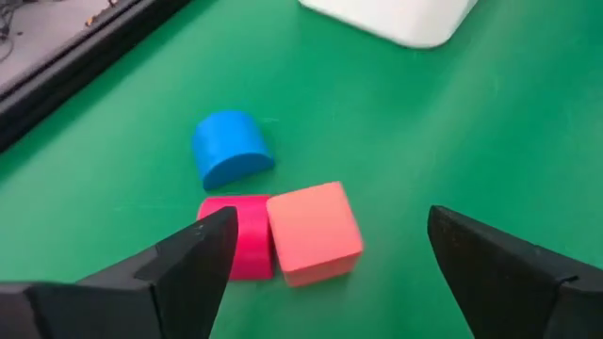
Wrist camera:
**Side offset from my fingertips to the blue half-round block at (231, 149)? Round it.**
Left by 4 cm

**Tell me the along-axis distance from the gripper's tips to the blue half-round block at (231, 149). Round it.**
4 cm

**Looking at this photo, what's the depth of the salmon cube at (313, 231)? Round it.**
11 cm

